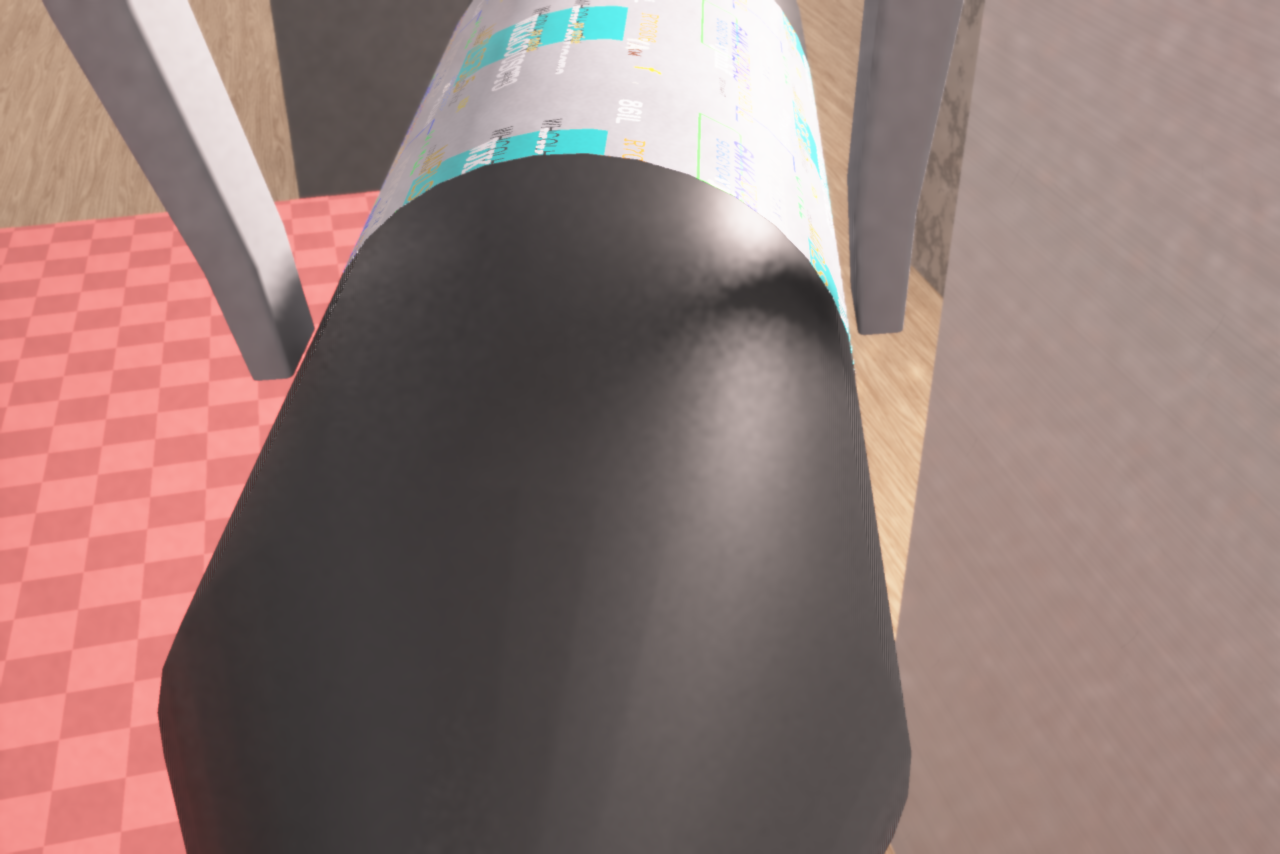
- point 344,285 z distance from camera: 7.6 inches
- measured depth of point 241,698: 5.2 inches
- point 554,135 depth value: 7.9 inches
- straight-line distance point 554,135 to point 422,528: 3.5 inches
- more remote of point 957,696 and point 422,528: point 957,696
